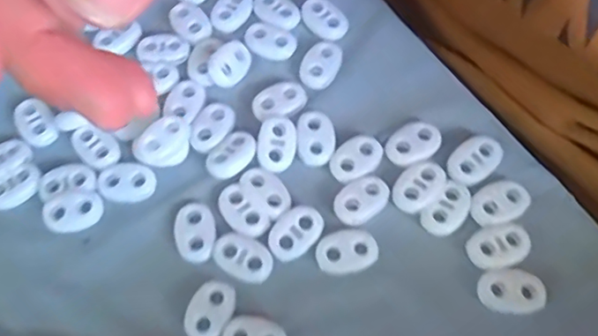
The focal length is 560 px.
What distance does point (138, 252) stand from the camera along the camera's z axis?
202 mm

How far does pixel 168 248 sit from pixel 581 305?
0.481 ft

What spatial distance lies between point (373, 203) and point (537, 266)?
0.061 meters

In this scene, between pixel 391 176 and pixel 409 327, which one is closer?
pixel 409 327

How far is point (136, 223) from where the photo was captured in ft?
0.676

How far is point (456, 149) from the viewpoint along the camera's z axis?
22.2 centimetres

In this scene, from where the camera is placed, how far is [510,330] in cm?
19.6

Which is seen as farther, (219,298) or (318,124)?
(318,124)

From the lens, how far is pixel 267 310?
7.73 inches

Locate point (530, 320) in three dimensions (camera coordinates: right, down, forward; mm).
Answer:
(79, 52, 197)

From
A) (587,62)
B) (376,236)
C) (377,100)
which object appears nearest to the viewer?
(587,62)

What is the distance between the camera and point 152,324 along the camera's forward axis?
0.626ft

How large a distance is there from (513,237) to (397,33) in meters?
0.099

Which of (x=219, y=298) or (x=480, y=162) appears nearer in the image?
(x=219, y=298)

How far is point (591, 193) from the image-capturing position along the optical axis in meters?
0.232

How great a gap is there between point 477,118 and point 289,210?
8.4 cm

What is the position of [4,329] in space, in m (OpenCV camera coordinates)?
(-0.104, 0.057, 0.187)

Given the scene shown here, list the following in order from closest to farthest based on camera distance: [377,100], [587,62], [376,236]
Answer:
[587,62], [376,236], [377,100]

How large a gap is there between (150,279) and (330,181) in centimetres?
7.7

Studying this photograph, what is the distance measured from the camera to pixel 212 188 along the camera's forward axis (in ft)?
0.698

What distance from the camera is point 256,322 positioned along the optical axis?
19.2 cm

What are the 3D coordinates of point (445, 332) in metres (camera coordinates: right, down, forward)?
(0.050, 0.057, 0.195)

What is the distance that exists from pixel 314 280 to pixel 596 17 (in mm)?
121
